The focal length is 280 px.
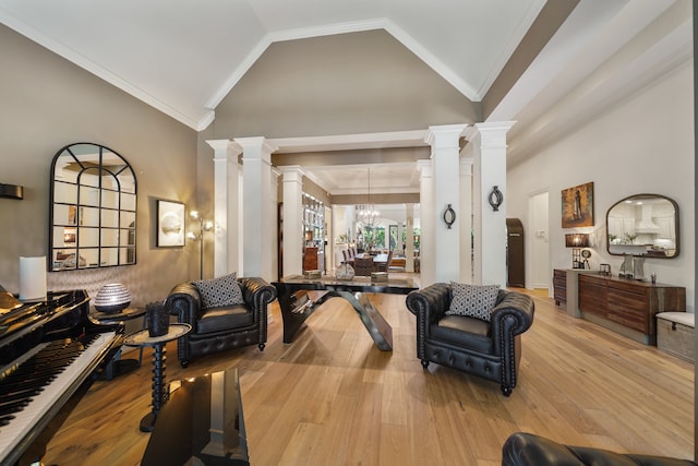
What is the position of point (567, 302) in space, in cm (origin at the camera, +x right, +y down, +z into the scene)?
(367, 117, 466)

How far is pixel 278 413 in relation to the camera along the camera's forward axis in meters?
2.06

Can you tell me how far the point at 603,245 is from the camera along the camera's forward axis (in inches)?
179

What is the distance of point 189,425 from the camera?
1309 millimetres

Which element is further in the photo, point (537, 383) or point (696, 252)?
point (537, 383)

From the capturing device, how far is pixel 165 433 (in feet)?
4.15

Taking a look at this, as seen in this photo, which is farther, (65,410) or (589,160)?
(589,160)

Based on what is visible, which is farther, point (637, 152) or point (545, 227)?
point (545, 227)

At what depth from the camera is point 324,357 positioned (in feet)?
9.89

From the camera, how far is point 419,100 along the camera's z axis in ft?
12.2

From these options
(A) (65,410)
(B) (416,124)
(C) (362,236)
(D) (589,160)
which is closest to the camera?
(A) (65,410)

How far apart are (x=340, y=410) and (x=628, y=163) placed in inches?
200

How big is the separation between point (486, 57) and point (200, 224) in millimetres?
4479

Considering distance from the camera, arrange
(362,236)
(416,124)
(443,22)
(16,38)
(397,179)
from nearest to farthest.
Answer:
(16,38)
(443,22)
(416,124)
(397,179)
(362,236)

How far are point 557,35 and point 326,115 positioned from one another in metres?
2.60

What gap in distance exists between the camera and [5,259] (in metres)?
2.32

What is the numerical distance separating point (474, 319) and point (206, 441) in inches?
94.1

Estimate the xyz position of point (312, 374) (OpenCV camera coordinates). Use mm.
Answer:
(-345, 1341, 2631)

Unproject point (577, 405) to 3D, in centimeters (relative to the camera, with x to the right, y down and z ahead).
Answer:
(179, 135, 218)

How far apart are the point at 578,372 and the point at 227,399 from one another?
3.13 m

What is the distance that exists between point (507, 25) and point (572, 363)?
345cm

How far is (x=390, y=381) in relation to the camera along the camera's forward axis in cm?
252

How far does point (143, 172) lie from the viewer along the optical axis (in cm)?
350
